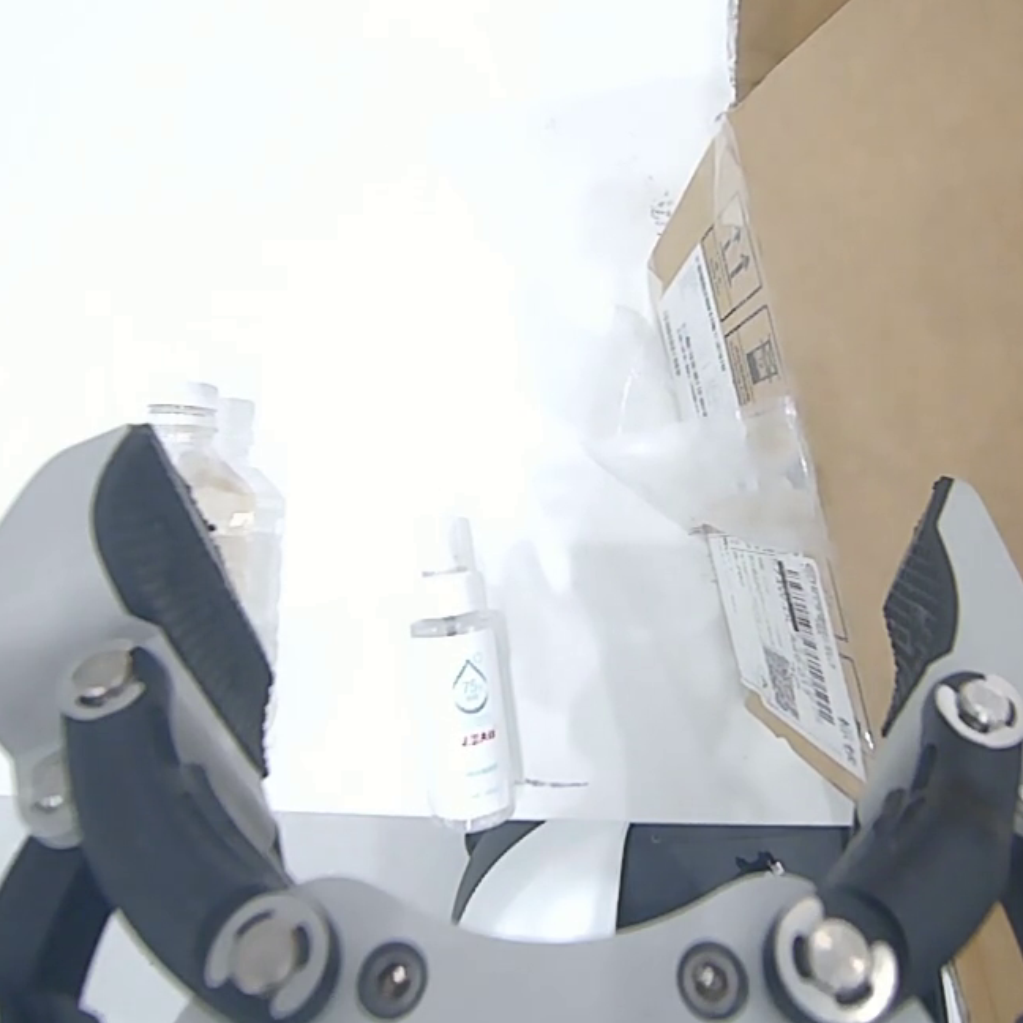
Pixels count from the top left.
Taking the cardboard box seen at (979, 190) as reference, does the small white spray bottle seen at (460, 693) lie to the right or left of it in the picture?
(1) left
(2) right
1
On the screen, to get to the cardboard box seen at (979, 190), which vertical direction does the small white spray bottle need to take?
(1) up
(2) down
1
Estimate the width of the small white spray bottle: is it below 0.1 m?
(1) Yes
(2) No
1
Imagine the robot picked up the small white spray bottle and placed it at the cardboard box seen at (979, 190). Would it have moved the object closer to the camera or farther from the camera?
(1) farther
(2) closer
2
